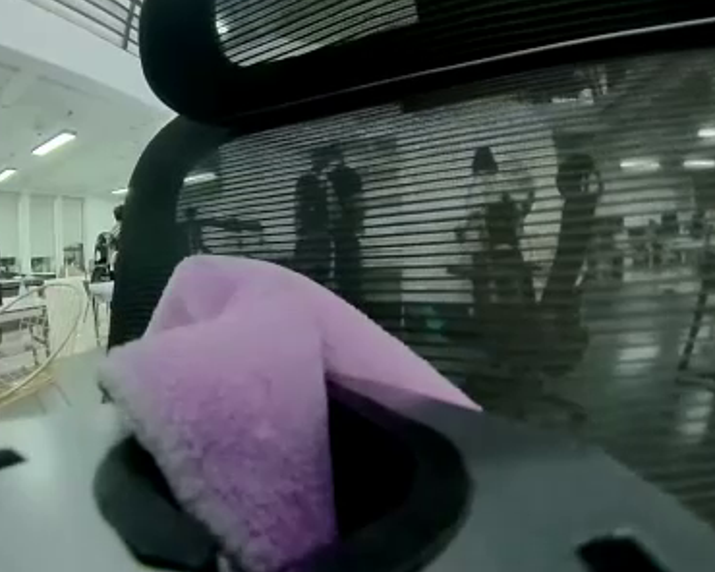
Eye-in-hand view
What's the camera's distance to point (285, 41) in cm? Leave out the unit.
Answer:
11.2
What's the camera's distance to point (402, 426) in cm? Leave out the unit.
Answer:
7.6
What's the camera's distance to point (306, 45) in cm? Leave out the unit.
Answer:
11.1
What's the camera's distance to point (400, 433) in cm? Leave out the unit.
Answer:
7.5
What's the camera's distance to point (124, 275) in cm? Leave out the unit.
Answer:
16.5
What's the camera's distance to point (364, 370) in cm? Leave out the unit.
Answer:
9.4
